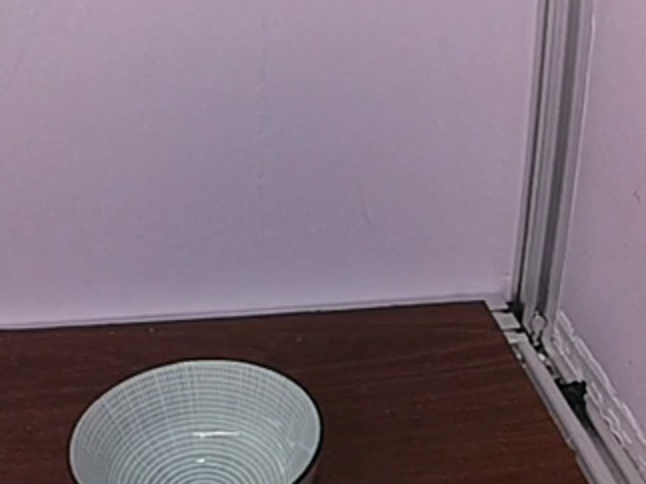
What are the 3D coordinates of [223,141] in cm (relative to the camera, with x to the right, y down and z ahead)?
(-6.6, -6.7, 44.4)

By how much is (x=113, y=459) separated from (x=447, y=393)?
205 mm

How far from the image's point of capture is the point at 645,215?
0.355 m

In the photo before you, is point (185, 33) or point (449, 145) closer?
point (185, 33)

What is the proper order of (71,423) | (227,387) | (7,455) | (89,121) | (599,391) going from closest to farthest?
(227,387), (7,455), (71,423), (599,391), (89,121)

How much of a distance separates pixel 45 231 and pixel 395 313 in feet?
0.852

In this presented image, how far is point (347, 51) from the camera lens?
425 mm

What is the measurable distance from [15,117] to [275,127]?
0.180 metres

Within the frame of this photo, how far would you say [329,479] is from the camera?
1.093ft

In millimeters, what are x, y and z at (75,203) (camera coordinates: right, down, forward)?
(-173, -29, 454)

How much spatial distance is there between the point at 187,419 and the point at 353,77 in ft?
0.785

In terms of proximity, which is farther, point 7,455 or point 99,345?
point 99,345

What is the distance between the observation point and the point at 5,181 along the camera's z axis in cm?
44.4

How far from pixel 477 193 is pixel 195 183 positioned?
19.4 centimetres

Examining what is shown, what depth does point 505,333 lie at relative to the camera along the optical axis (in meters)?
0.456

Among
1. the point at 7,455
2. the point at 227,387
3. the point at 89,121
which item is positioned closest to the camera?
the point at 227,387

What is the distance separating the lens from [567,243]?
44.9 centimetres

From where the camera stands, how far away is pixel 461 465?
0.341 meters

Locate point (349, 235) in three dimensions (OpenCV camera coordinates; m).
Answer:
(0.018, -0.005, 0.474)

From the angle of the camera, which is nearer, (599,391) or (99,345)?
(599,391)

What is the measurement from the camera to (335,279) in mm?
486

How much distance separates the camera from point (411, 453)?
350 millimetres

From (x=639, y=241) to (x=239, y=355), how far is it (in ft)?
0.862
